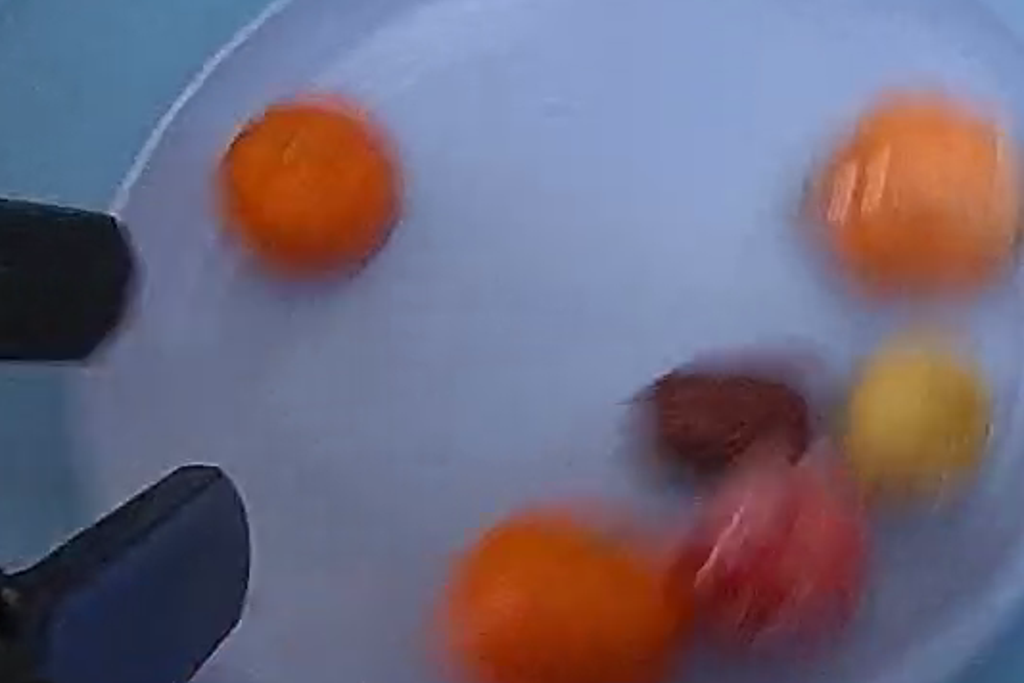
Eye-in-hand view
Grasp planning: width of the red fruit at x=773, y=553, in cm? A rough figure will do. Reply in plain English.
Edge to edge, the red fruit at x=773, y=553 spans 3 centimeters.
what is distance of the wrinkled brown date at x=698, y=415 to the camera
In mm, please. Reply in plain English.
The wrinkled brown date at x=698, y=415 sits 244 millimeters from the camera.
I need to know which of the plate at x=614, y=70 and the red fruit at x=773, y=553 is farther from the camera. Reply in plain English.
Looking at the plate at x=614, y=70 and the red fruit at x=773, y=553, the one further back is the plate.
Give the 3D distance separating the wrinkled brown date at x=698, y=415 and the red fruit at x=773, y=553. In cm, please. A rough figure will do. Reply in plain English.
Going straight from the wrinkled brown date at x=698, y=415 to the red fruit at x=773, y=553 covers 3 centimeters.
